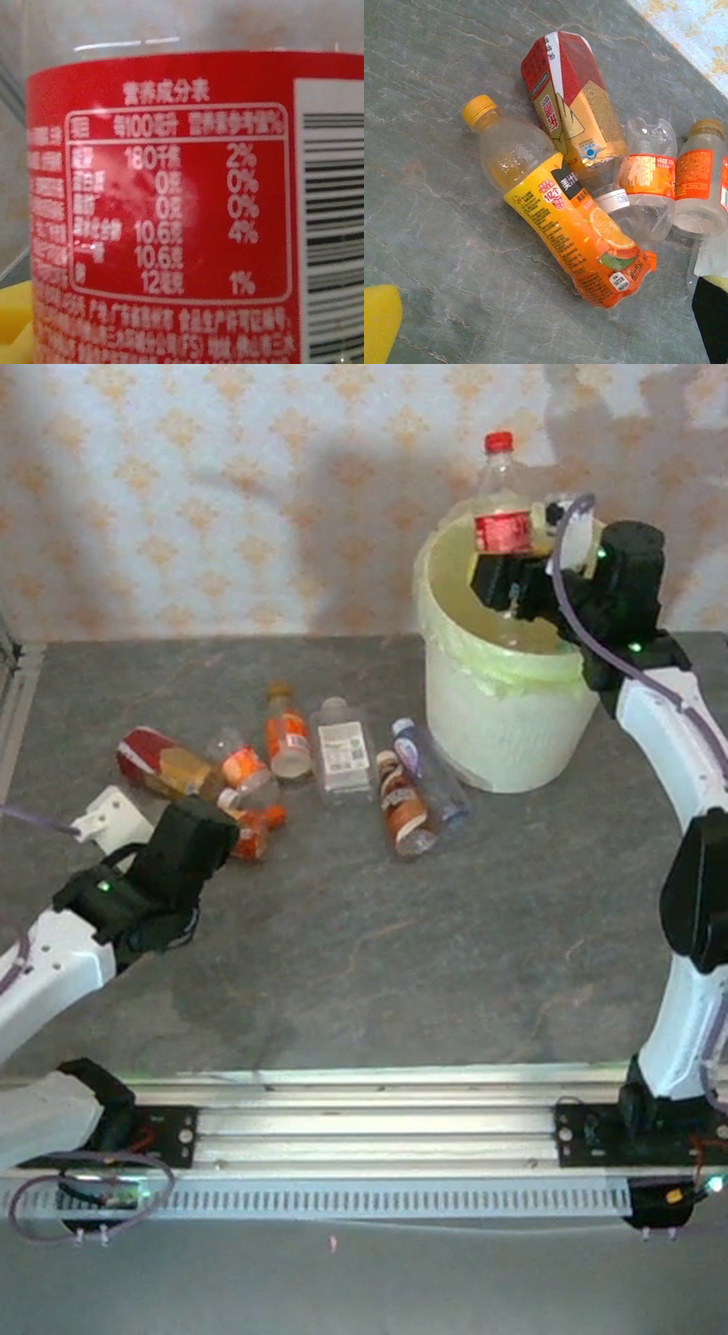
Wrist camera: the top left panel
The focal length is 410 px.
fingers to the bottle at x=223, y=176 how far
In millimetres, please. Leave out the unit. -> 54
